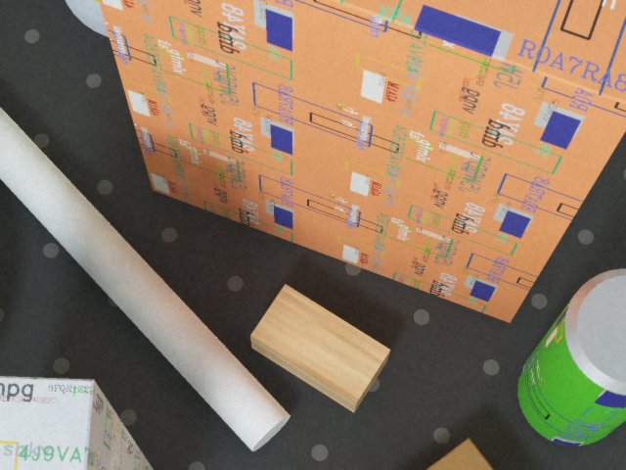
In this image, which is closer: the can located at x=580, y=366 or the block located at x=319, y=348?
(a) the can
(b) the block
(a)
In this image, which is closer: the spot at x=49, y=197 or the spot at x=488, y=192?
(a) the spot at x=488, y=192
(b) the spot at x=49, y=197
(a)
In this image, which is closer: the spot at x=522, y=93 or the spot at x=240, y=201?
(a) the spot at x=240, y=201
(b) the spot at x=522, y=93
(b)
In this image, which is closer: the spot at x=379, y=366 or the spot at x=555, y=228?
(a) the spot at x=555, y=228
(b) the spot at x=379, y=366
(a)
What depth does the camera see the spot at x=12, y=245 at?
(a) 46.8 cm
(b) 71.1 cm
(b)
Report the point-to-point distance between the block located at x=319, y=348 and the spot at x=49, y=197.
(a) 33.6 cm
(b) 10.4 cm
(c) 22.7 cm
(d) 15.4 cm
(d)
